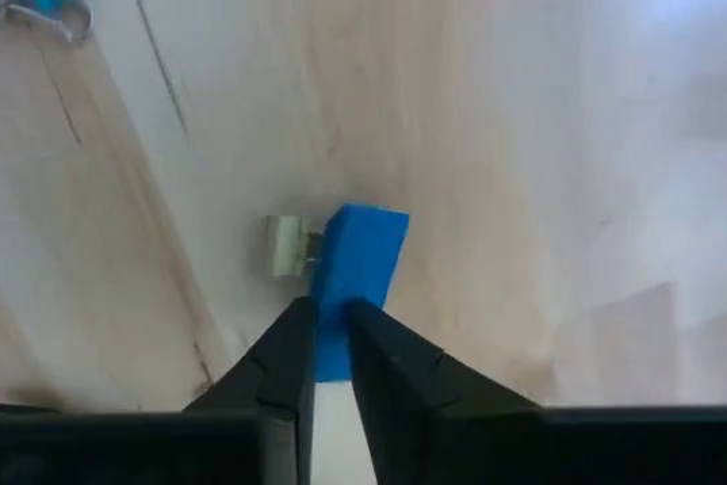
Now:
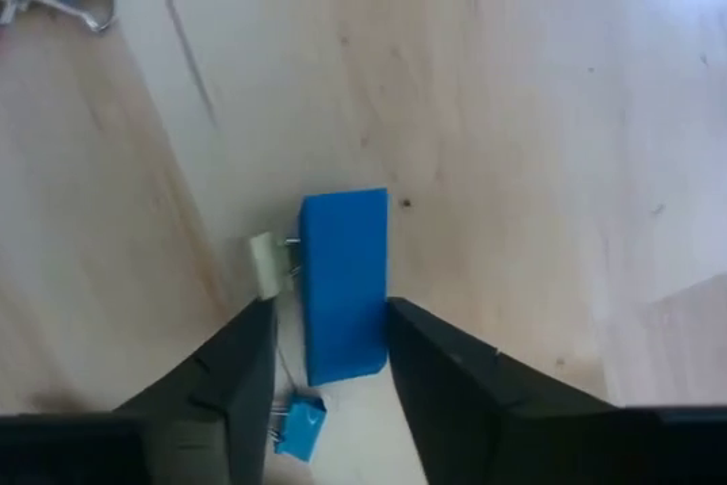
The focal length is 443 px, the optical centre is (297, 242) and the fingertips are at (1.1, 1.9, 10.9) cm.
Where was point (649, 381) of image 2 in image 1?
[594, 382]
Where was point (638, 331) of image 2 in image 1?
[586, 336]
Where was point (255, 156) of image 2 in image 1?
[226, 164]
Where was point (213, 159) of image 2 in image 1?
[187, 167]
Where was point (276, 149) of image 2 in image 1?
[246, 157]
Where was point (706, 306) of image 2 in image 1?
[647, 314]
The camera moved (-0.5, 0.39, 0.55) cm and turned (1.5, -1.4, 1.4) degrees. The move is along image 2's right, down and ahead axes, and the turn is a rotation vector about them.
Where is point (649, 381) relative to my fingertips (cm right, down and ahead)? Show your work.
Same point in image 1: (594, 382)
Lens distortion: small
Without the rotation = (594, 382) rotated by (-1.5, 1.4, -1.4) degrees = (616, 390)
Disparity in x = 616 − 649 = -33 px
Pixels from centre = 616 − 297 = 319 px
Depth = (focal length × move right − pixels from centre × move ahead) / disparity = (443 × (-0.5) − 319 × 0.55) / (-33) = (-221.5 − 175.45) / (-33) = -396.95 / (-33) = 12.0 cm
Right of the camera ≈ 9.7 cm
Down from the camera ≈ 3.8 cm
Offset = (right, down, depth) − fingertips = (9.7, 3.8, 12.0) − (1.1, 1.9, 10.9) = (8.6, 1.9, 1.1) cm
Would the fingertips close on that exact spot? no
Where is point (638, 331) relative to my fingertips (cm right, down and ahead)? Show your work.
Same point in image 1: (586, 336)
Lens distortion: small
Without the rotation = (586, 336) rotated by (-1.5, 1.4, -1.4) degrees = (606, 342)
Disparity in x = 606 − 638 = -32 px
Pixels from centre = 606 − 297 = 309 px
Depth = (focal length × move right − pixels from centre × move ahead) / disparity = (443 × (-0.5) − 309 × 0.55) / (-32) = (-221.5 − 169.95) / (-32) = -391.45 / (-32) = 12.2 cm
Right of the camera = (x − centre x) × depth / focal length = (638 − 297) × 12.2 / 443 = 9.4 cm
Down from the camera = (y − centre y) × depth / focal length = (331 − 242) × 12.2 / 443 = 2.5 cm
Offset = (right, down, depth) − fingertips = (9.4, 2.5, 12.2) − (1.1, 1.9, 10.9) = (8.3, 0.6, 1.3) cm
Would the fingertips close on that exact spot? no
